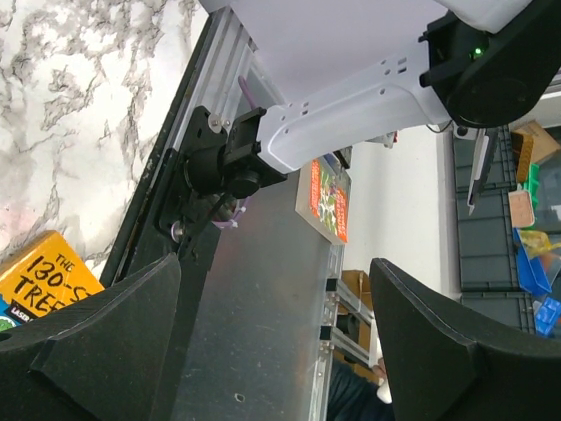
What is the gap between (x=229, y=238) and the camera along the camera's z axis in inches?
23.66

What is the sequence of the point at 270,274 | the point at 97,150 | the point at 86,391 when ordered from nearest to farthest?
1. the point at 86,391
2. the point at 97,150
3. the point at 270,274

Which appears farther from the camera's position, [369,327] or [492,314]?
[492,314]

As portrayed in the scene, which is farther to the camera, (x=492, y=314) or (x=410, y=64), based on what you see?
(x=492, y=314)

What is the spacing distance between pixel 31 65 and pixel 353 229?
7.635ft

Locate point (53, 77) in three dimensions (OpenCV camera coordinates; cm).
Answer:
(-22.0, -12.9, 38.5)

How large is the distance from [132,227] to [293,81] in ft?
1.523

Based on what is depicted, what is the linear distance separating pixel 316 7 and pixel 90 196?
45.9 centimetres

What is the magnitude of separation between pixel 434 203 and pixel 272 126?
230.1cm

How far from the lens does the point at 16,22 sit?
361 mm

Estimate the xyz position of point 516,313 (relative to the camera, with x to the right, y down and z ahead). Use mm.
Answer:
(1275, 556, 2054)

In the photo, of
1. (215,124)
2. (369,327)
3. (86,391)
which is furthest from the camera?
(369,327)

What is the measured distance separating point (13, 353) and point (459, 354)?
0.075m

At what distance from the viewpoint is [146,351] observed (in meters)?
0.115

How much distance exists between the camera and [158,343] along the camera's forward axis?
0.125 m

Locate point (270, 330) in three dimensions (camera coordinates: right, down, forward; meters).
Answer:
(-0.017, 0.207, 0.674)

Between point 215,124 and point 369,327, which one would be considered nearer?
point 215,124

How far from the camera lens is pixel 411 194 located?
257.0 centimetres

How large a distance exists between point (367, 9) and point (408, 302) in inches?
24.68

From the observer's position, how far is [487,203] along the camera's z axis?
2.370m

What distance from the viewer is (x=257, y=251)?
662 mm

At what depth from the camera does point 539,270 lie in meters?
2.106

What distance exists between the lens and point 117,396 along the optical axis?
3.79 inches
